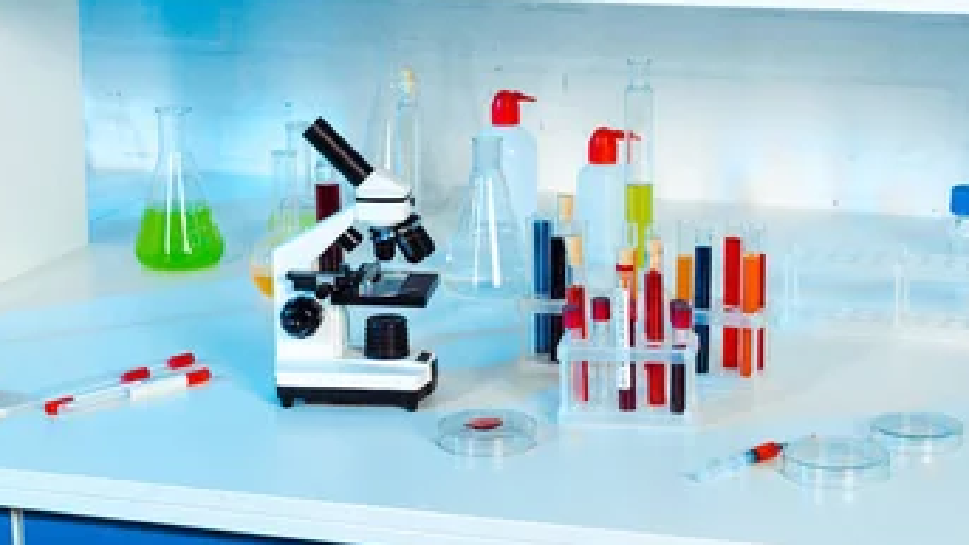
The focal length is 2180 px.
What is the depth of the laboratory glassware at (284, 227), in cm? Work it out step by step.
Endpoints: (299, 151), (269, 297)
Real span ≈ 16.5 cm
Apparent span = √((299 − 269)² + (297 − 151)²) = 149 px
Depth = focal length × real span / apparent span = 2180 × 16.5 / 149 = 241.4 cm
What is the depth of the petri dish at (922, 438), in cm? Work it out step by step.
Endpoints: (870, 432), (964, 432)
Real span ≈ 8.0 cm
Apparent span = 964 − 870 = 94 px
Depth = focal length × real span / apparent span = 2180 × 8.0 / 94 = 185.5 cm
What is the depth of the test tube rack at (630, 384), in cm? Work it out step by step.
Endpoints: (560, 381), (699, 387)
Real span ≈ 12.3 cm
Apparent span = √((699 − 560)² + (387 − 381)²) = 139 px
Depth = focal length × real span / apparent span = 2180 × 12.3 / 139 = 192.9 cm
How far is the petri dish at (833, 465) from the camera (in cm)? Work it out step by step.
Endpoints: (777, 461), (889, 461)
Real span ≈ 9.2 cm
Apparent span = 889 − 777 = 112 px
Depth = focal length × real span / apparent span = 2180 × 9.2 / 112 = 179.1 cm
